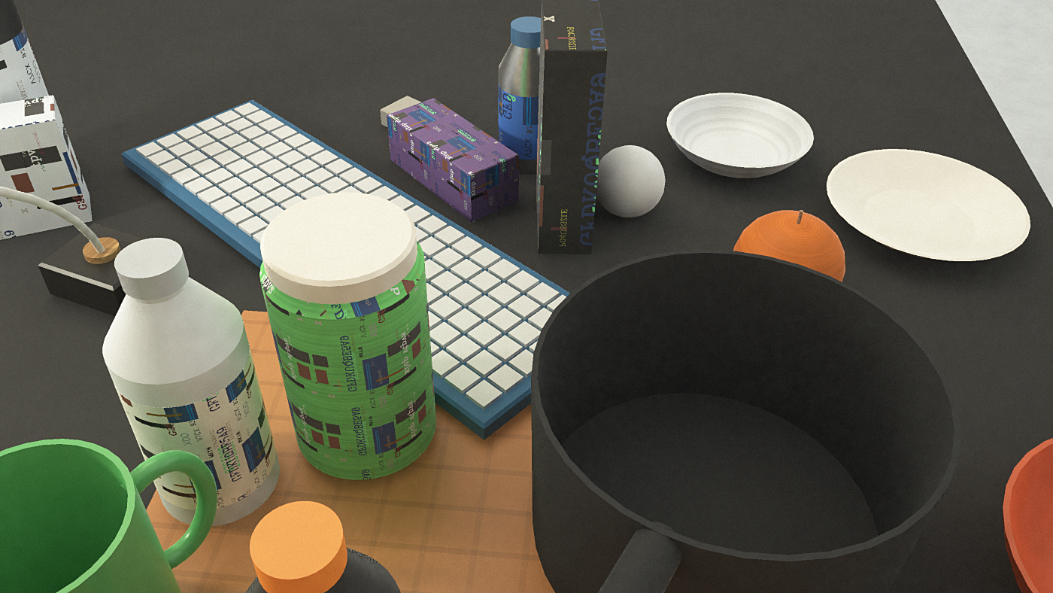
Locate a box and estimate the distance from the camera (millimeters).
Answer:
(453, 159), 709 millimeters

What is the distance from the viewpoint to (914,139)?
2.722 feet

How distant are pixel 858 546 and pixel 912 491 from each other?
4.29 inches

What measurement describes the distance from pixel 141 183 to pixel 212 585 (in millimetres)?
405

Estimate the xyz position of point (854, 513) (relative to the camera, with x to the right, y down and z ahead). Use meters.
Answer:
(0.184, 0.122, 0.510)

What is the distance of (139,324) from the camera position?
42.3 cm

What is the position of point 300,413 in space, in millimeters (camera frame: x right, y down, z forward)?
(-124, 64, 498)

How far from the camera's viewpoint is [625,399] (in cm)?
56.9

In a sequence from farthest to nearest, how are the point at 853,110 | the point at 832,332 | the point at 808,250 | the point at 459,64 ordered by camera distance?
the point at 459,64 > the point at 853,110 > the point at 808,250 > the point at 832,332

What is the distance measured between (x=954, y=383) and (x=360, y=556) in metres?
0.434

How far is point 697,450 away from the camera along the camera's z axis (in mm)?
542

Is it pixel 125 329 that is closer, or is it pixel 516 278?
pixel 125 329

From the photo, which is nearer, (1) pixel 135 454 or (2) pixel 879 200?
(1) pixel 135 454

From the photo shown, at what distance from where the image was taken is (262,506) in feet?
1.678

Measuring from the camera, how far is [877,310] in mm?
475

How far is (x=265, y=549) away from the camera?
0.966 ft

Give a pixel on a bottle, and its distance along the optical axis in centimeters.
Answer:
(189, 381), 43.1 centimeters

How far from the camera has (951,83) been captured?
0.912 m

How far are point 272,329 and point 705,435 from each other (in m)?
0.262
